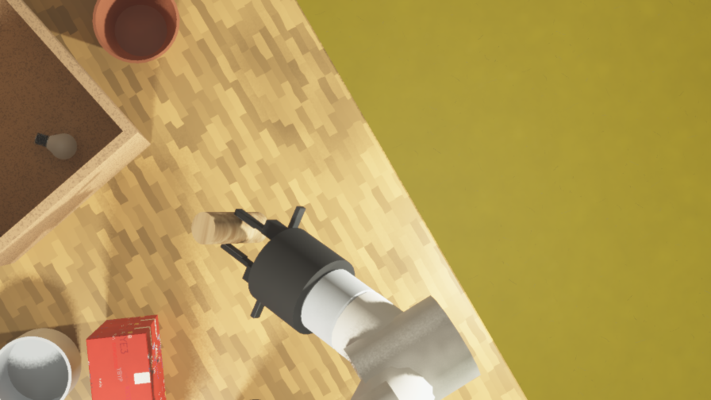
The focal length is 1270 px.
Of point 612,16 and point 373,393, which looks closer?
point 373,393

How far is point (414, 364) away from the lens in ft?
3.635

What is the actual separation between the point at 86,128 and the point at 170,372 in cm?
28.8

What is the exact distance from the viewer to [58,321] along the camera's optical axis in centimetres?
142.0

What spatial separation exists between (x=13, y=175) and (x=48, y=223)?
0.125m

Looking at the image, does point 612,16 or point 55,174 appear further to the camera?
point 612,16

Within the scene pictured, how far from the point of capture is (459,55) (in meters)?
2.377

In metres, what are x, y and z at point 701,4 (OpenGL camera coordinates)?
(0.659, 0.372, -2.426)

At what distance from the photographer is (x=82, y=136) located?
1421 millimetres

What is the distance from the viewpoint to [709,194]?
95.45 inches

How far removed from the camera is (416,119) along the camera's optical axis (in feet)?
7.769

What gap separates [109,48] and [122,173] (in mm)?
150

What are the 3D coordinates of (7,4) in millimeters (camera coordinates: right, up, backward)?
(-386, 217, -1414)

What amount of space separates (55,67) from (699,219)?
4.657ft

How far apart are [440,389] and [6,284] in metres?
0.552

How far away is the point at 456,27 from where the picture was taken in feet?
7.799

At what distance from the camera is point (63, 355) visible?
4.359 ft

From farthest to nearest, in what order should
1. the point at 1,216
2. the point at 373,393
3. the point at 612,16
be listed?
the point at 612,16 → the point at 1,216 → the point at 373,393

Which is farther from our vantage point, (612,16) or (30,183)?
(612,16)

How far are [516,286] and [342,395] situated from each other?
0.987 metres

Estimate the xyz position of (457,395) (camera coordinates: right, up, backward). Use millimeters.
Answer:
(117, -225, -1465)

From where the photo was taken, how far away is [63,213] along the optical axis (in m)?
1.359

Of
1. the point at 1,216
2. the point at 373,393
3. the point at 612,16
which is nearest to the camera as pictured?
the point at 373,393
